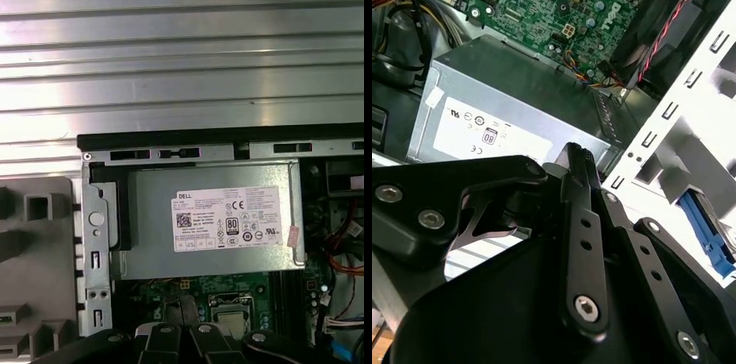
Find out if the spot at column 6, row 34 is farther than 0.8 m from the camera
nope
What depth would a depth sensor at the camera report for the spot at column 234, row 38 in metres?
around 0.394 m
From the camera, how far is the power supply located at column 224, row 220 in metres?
around 0.221 m
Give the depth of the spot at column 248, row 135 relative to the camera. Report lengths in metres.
around 0.214 m
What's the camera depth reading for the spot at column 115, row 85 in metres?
around 0.378 m
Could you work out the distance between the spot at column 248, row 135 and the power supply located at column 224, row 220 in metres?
around 0.061 m
